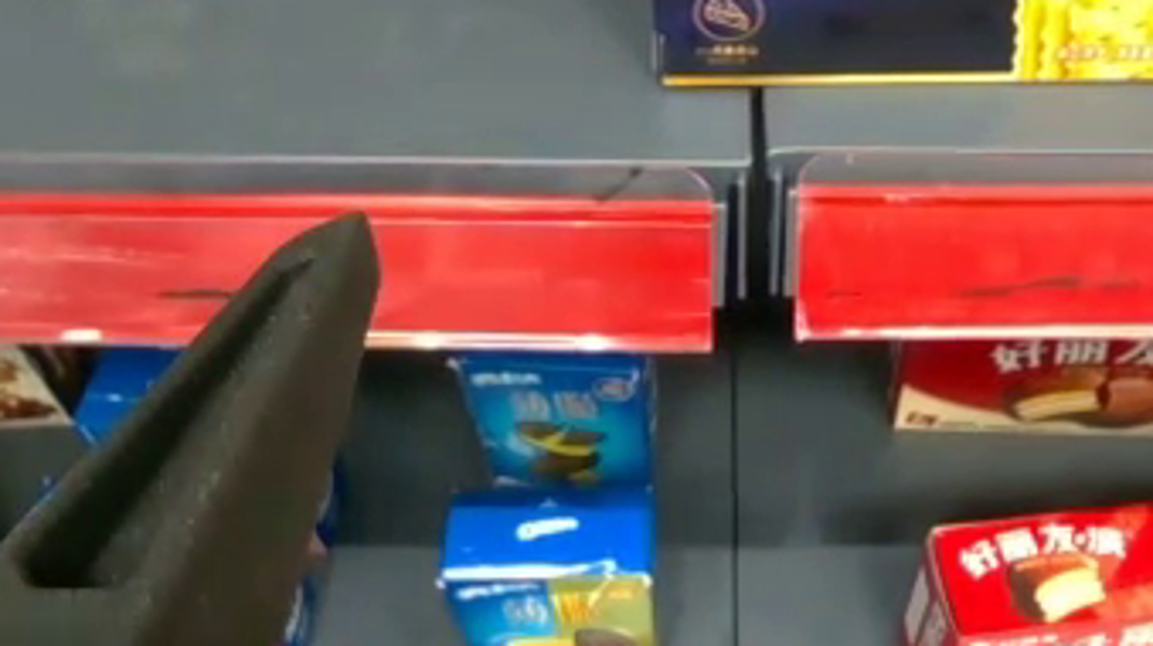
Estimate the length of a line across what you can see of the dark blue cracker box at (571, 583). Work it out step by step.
Physical size ≈ 9.8 cm
Edges: (440, 587), (651, 582)
Size in the image = √((651 − 440)² + (587 − 582)²) = 211 px
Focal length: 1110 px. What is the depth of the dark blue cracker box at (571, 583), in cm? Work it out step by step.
Distance = focal length × physical size ÷ size in the image = 1110 × 9.8 ÷ 211 = 51.6 cm
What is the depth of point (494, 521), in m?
0.515
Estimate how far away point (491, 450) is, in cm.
61.9
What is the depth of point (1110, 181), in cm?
26.3
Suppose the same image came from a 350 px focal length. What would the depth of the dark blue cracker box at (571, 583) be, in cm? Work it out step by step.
Distance = focal length × physical size ÷ size in the image = 350 × 9.8 ÷ 211 = 16.3 cm
